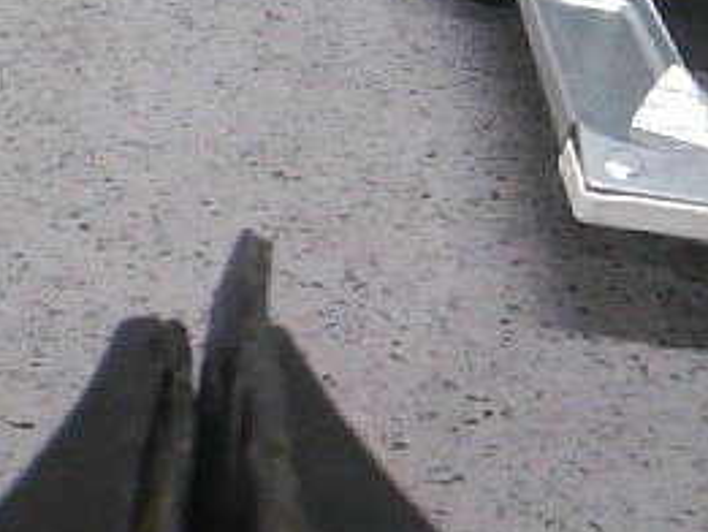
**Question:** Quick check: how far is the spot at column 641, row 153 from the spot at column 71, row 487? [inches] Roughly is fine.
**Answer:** 7 in

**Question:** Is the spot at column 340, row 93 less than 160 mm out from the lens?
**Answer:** nope

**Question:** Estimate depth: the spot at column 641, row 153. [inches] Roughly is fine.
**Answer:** 10 in

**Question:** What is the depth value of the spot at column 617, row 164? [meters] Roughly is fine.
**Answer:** 0.25 m

